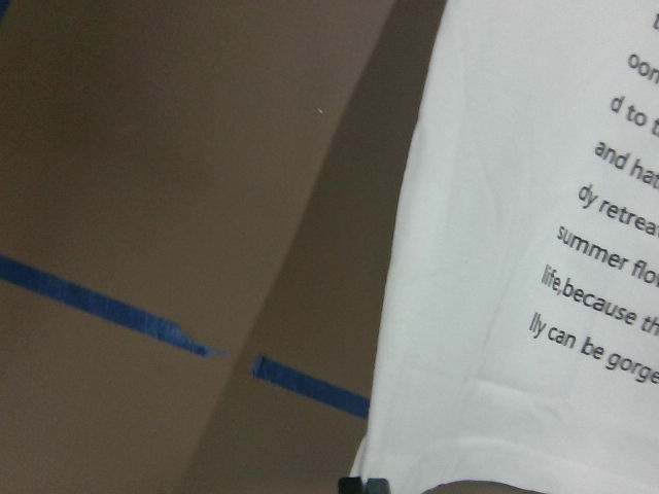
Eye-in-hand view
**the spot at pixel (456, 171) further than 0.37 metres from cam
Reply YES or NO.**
NO

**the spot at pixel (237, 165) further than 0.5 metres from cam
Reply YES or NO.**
NO

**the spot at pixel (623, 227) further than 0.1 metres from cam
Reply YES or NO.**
YES

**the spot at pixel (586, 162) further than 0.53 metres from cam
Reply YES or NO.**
NO

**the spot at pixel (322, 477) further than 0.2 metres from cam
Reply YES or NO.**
YES

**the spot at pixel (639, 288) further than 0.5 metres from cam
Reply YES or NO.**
NO

